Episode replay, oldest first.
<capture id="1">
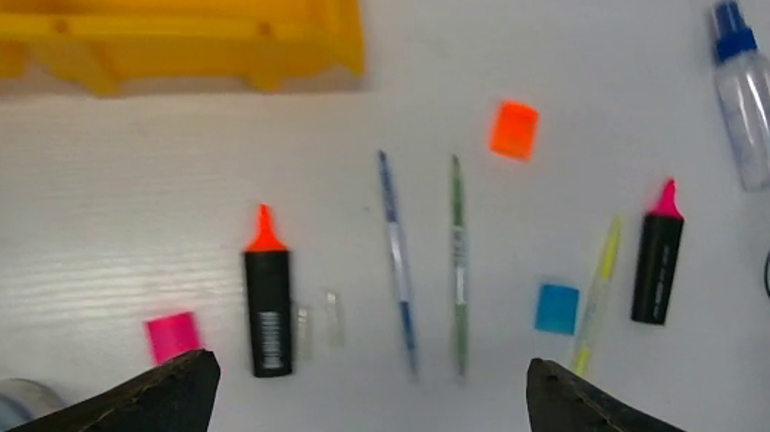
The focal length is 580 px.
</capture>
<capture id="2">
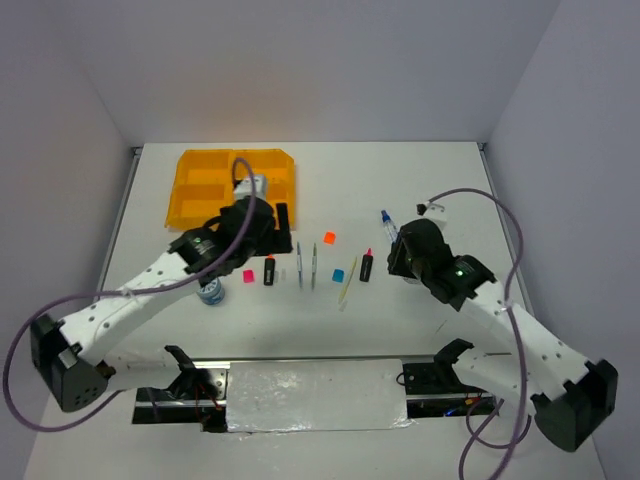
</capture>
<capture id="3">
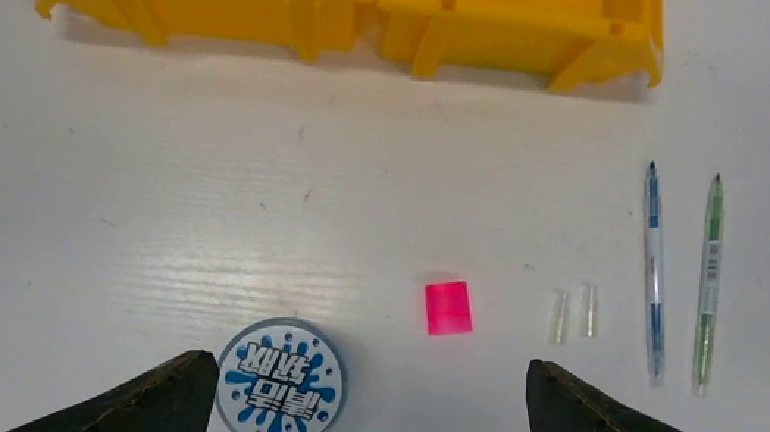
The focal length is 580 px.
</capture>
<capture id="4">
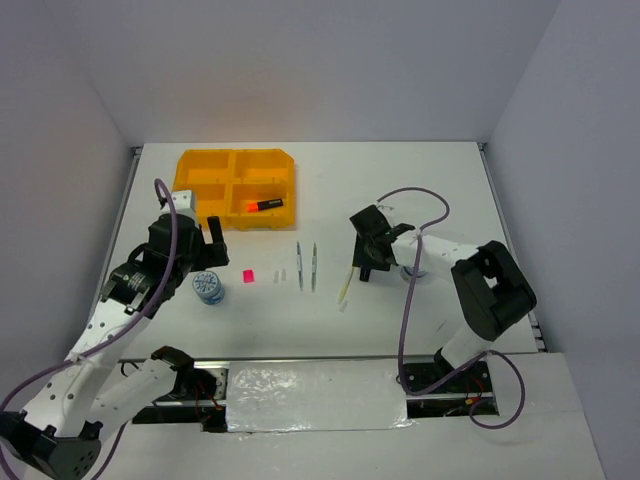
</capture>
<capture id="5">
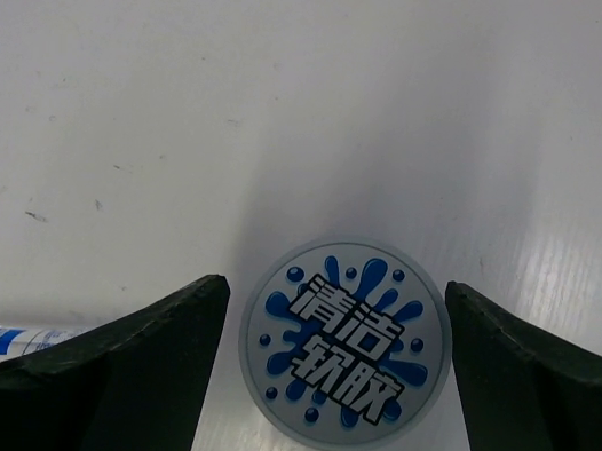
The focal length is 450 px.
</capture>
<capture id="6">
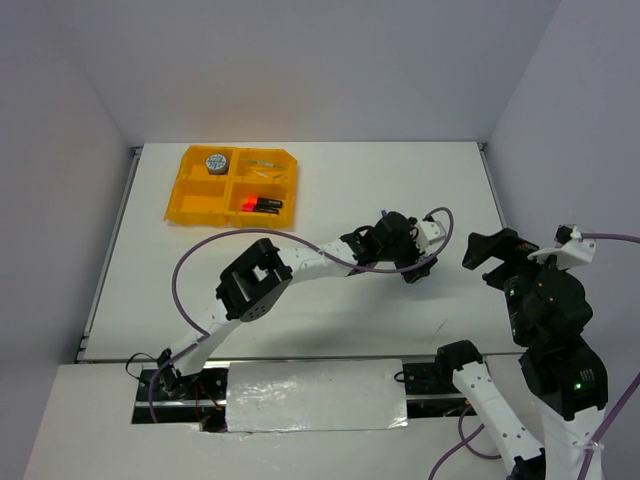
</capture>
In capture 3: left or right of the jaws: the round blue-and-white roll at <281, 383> left
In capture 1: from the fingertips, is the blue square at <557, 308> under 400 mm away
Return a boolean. True
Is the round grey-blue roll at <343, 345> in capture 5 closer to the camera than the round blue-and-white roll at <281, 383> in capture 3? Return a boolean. True
